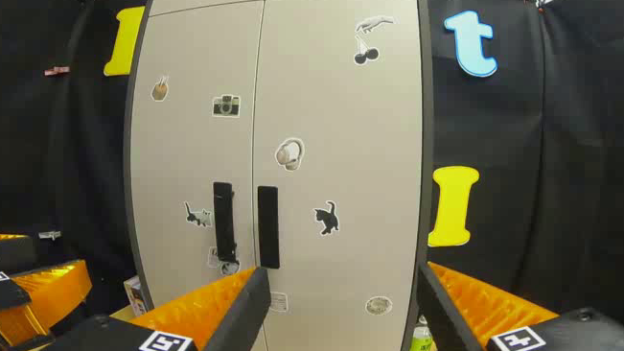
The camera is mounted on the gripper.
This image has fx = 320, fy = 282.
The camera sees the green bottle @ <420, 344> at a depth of 59.3 centimeters.
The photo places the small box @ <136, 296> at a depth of 65.7 centimeters.
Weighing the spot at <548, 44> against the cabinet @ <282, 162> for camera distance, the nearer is the cabinet @ <282, 162>.
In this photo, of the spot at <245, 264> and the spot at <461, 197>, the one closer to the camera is the spot at <245, 264>.
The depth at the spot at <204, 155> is 47.2 centimeters.
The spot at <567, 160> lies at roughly 67.6 centimeters from the camera.
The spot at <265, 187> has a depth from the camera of 44.4 centimeters.
